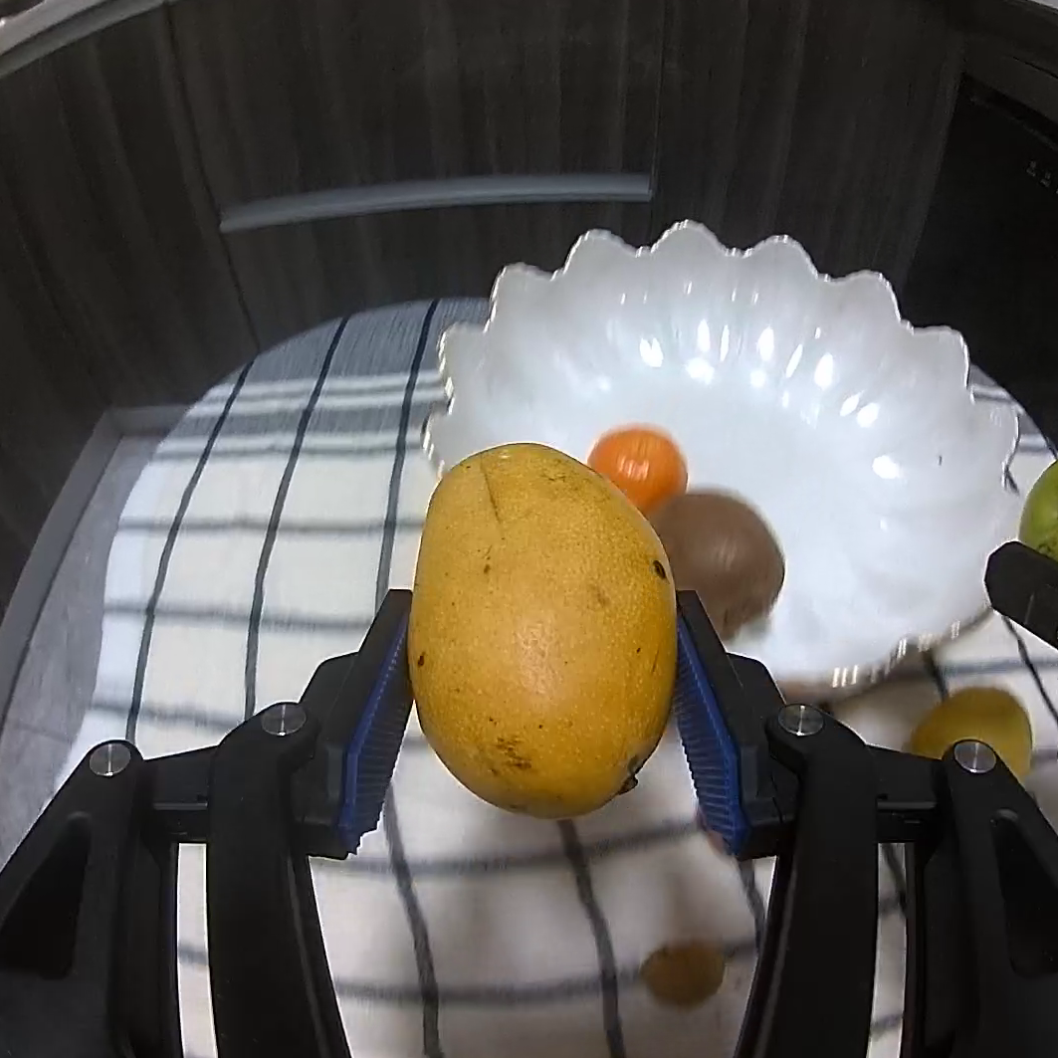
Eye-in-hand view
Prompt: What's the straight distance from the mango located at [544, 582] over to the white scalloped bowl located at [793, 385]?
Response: That's roughly 295 mm.

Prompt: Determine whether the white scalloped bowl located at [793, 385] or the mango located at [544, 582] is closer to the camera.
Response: That's the mango.

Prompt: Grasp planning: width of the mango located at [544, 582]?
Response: Maybe 45 mm.

